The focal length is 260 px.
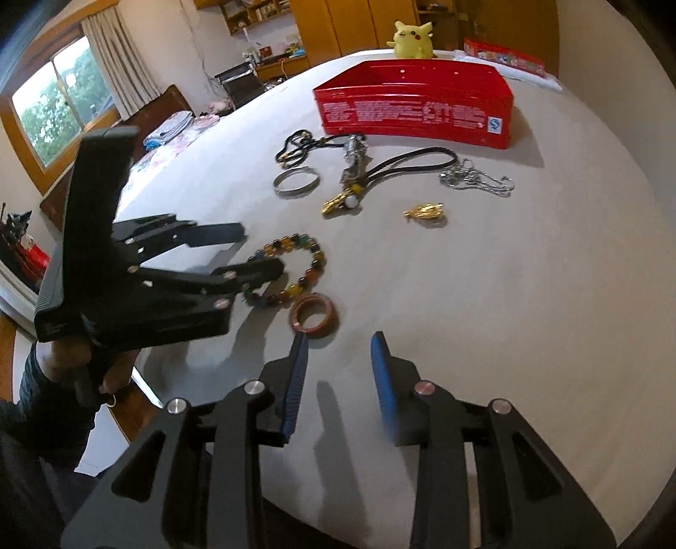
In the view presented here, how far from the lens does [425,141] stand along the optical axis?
260mm

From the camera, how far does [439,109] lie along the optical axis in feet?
0.748

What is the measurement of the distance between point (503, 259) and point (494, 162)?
0.134 meters

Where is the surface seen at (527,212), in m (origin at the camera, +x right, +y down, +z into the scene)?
(0.159, -0.054, 0.172)

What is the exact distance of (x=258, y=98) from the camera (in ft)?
1.941

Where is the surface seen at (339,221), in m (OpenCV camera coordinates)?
(0.000, -0.045, 0.207)

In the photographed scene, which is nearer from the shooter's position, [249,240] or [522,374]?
[522,374]

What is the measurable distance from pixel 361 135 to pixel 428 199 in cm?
15.3

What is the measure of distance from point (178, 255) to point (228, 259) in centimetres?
7.5

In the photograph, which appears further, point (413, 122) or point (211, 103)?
point (211, 103)

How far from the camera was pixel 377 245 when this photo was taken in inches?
7.25

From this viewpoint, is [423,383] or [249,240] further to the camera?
[249,240]

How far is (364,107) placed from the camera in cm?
26.4

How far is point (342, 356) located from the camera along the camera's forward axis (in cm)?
14.3

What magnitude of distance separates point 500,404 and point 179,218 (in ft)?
1.155

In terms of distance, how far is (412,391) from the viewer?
7.4 centimetres

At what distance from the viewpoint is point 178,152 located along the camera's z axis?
156.4 cm
